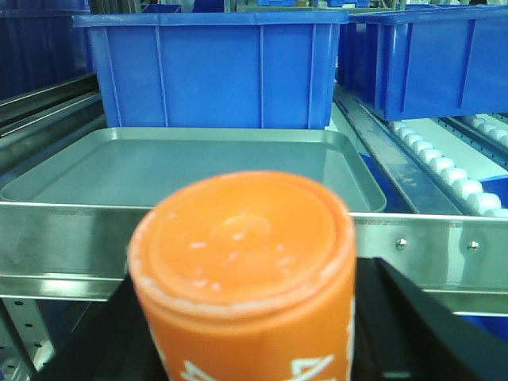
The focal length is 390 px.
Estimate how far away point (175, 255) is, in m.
0.077
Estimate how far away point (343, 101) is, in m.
0.735
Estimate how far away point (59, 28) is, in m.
0.929
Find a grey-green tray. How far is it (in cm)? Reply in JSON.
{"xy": [191, 163], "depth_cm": 48.4}
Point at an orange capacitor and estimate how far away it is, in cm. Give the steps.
Location: (242, 271)
Edges: (131, 276), (355, 276)
Apparent span = 355 − 131 = 224 px
Physical span ≈ 4.3 cm
Distance = focal length × physical span / apparent span = 390 × 4.3 / 224 = 7.5 cm
